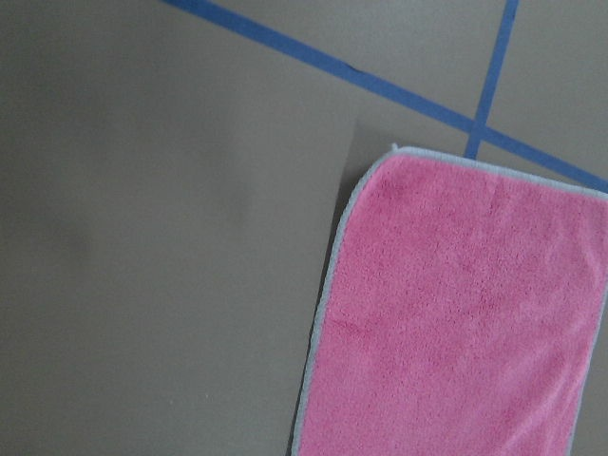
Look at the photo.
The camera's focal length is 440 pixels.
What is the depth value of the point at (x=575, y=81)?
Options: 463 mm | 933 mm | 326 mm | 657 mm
326 mm
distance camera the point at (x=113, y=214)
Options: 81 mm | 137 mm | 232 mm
232 mm
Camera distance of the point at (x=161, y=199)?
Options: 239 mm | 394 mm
239 mm
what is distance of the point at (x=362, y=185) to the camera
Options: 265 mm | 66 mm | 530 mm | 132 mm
265 mm
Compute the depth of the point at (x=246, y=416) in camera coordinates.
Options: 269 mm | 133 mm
269 mm
